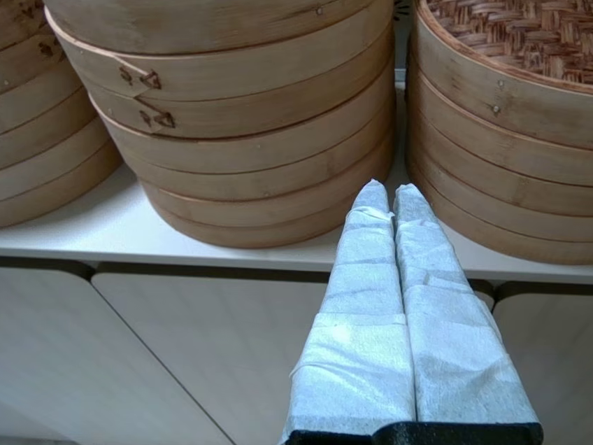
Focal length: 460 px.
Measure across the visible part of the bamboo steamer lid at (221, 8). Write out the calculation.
Physical span ≈ 20.3 cm
Edge pixels: (49, 8), (363, 8)
Span in the image = 363 − 49 = 314 px
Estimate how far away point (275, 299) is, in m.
0.478
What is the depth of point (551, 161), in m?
0.322
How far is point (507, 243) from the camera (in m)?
0.408
